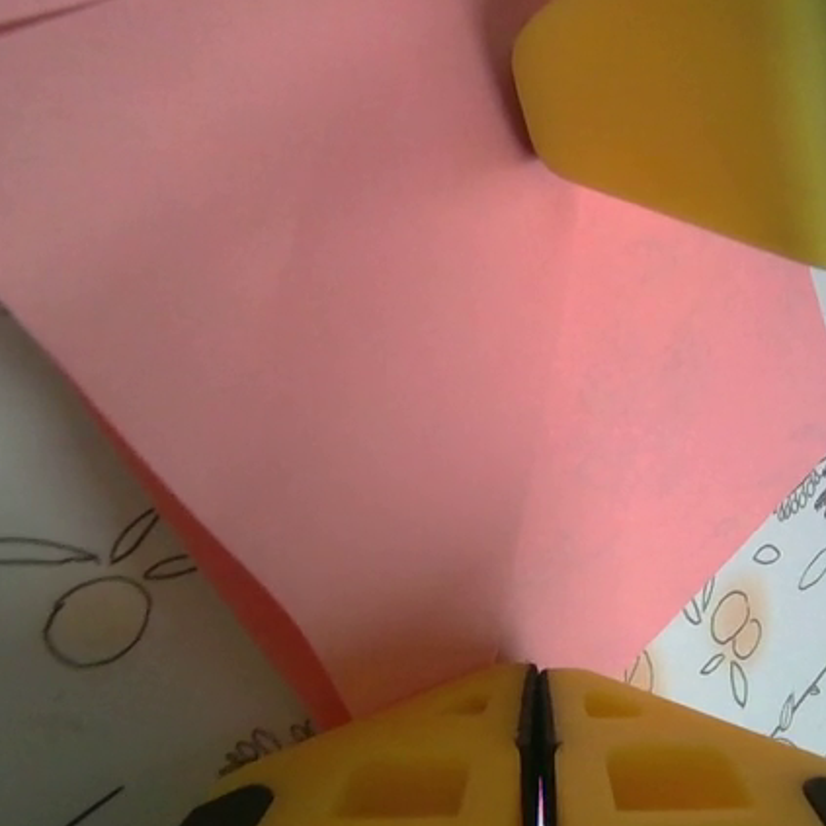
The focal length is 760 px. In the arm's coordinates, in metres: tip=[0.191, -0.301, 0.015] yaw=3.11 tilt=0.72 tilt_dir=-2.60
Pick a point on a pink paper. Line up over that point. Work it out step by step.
Pink paper: at (483, 403)
Where the gripper would land: (524, 694)
Gap right in the image ≈ -0.006 m
Gap up in the image ≈ 0.037 m
Image right, in the arm's axes = (cos(yaw), sin(yaw)) = (cos(3.11), sin(3.11)) = (-1.000, 0.032)
Image up, in the arm's axes = (-sin(yaw), cos(yaw)) = (-0.032, -1.000)
Move = gap right × image right + gap up × image up = -0.006 × (-1.000, 0.032) + 0.037 × (-0.032, -1.000) = (0.005, -0.037) m
Goal = tip + move = (0.191, -0.301) + (0.005, -0.037) = (0.196, -0.338) m
Length of the move = √(0.005² + (-0.037)²) = 0.037 m
Lined up before the move (within 0.02 m)? 0.037 ≥ 0.02, so no
